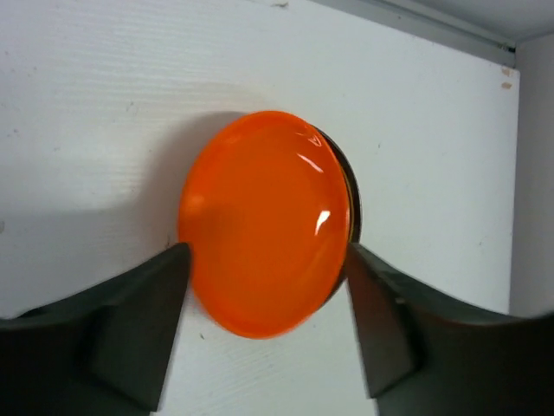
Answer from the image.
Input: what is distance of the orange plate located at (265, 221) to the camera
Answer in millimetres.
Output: 249 millimetres.
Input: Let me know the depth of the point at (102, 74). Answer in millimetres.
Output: 190 millimetres.
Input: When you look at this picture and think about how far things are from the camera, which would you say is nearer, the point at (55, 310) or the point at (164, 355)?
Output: The point at (55, 310).
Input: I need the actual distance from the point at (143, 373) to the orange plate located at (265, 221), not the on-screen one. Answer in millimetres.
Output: 159 millimetres.
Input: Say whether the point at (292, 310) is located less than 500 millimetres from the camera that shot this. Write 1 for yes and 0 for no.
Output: 1
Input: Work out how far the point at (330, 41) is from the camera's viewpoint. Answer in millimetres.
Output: 283 millimetres.
